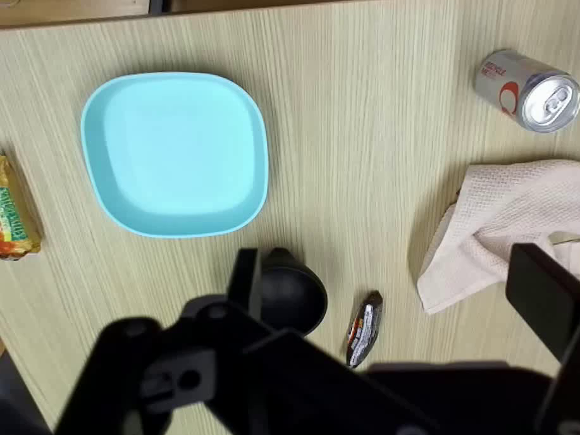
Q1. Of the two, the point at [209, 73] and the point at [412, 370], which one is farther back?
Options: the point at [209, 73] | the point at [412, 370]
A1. the point at [209, 73]

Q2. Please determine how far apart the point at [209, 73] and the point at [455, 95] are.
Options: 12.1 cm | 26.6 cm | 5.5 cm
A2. 26.6 cm

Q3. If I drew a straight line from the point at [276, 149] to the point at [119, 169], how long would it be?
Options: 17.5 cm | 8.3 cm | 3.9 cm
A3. 17.5 cm

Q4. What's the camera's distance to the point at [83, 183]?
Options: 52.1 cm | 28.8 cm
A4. 52.1 cm

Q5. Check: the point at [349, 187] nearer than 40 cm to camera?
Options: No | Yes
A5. No

